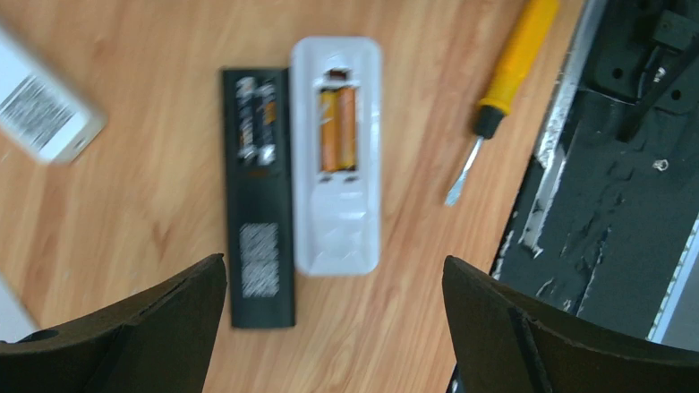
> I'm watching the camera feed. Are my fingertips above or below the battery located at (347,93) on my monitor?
Below.
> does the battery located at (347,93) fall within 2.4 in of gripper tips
No.
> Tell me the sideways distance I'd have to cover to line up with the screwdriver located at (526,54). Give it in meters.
0.109 m to the right.
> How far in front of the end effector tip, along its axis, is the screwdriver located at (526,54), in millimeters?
130 mm.
